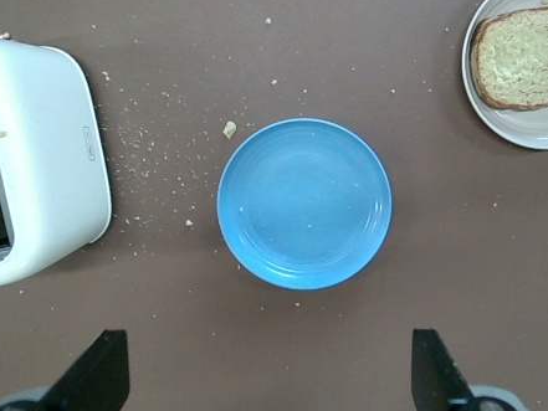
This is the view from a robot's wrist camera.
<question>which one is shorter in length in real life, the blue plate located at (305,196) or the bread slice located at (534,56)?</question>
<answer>bread slice</answer>
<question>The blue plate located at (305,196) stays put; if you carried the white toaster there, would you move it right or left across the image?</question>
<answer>right</answer>
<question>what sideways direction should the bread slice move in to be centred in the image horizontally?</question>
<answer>left</answer>
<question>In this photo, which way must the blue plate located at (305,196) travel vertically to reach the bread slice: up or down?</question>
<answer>up</answer>
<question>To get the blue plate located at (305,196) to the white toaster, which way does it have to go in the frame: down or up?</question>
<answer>up</answer>
